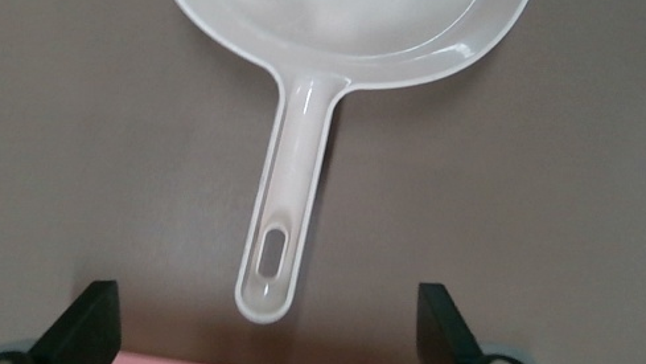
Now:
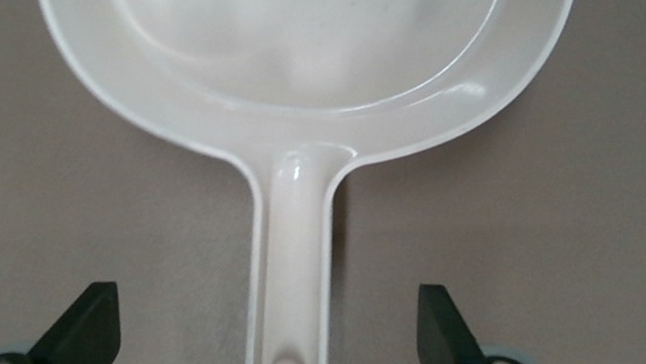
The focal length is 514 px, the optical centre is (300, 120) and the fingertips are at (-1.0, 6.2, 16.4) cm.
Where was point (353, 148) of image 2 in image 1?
[352, 79]
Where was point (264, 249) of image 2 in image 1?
[279, 137]
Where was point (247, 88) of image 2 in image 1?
[280, 27]
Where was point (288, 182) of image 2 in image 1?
[303, 96]
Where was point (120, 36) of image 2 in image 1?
out of view
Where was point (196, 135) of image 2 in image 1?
[244, 48]
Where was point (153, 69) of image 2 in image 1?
out of view
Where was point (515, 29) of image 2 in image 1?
[487, 17]
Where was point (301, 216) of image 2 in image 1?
[308, 119]
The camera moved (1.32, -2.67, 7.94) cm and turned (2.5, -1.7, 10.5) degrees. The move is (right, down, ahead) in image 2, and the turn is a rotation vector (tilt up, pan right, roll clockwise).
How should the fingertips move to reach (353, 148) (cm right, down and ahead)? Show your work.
Same point in image 1: (352, 79)
Lens distortion: small
With the camera's turn undone = (352, 79) rotated by (-2.5, 1.7, -10.5) degrees = (361, 91)
Parallax in y = 91 - 148 = -57 px
Pixels from centre = 91 - 120 = -29 px
Depth = (focal length * move down - pixels from centre * move ahead) / parallax = (514 * (-2.67) - (-29) * 7.94) / (-57) = (-1372.38 - (-230.26)) / (-57) = -1142.12 / (-57) = 20.0 cm
Right of the camera = (x - centre x) * depth / focal length = (353 - 300) * 20.0 / 514 = 2.1 cm
Down from the camera = (y - centre y) * depth / focal length = (148 - 120) * 20.0 / 514 = 1.1 cm
From the fingertips = (right, down, depth) - fingertips = (2.1, 1.1, 20.0) - (-1.0, 6.2, 16.4) = (3.1, -5.1, 3.6) cm
If I closed now, would that point be between the fingertips? no
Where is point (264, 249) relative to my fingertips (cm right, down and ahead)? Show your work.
Same point in image 1: (279, 137)
Lens distortion: small
With the camera's turn undone = (279, 137) rotated by (-2.5, 1.7, -10.5) degrees = (300, 162)
Parallax in y = 162 - 249 = -87 px
Pixels from centre = 162 - 120 = 42 px
Depth = (focal length * move down - pixels from centre * move ahead) / parallax = (514 * (-2.67) - 42 * 7.94) / (-87) = (-1372.38 - 333.48) / (-87) = -1705.86 / (-87) = 19.6 cm
Right of the camera = (x - centre x) * depth / focal length = (264 - 300) * 19.6 / 514 = -1.4 cm
Down from the camera = (y - centre y) * depth / focal length = (249 - 120) * 19.6 / 514 = 4.9 cm
From the fingertips = (right, down, depth) - fingertips = (-1.4, 4.9, 19.6) - (-1.0, 6.2, 16.4) = (-0.4, -1.3, 3.2) cm
If I closed now, would that point be between the fingertips? no
